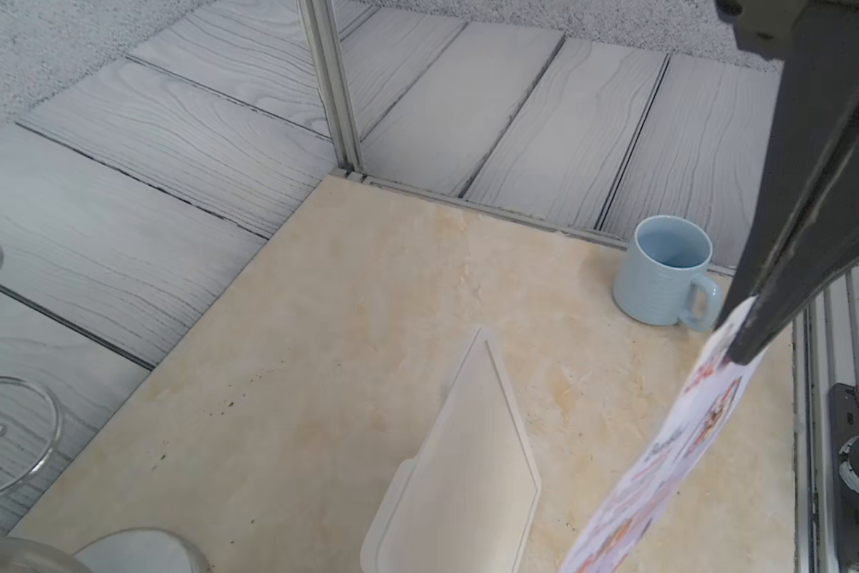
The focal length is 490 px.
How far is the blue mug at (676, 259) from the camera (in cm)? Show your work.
Physical size ≈ 12.2 cm
Edges: (660, 324), (686, 220)
Apparent size = √((686 - 660)² + (324 - 220)²) = 107 px
Depth = focal length × physical size / apparent size = 490 × 12.2 / 107 = 55.9 cm
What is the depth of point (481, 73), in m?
0.66
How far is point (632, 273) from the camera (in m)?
0.57
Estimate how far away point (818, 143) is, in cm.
11.2
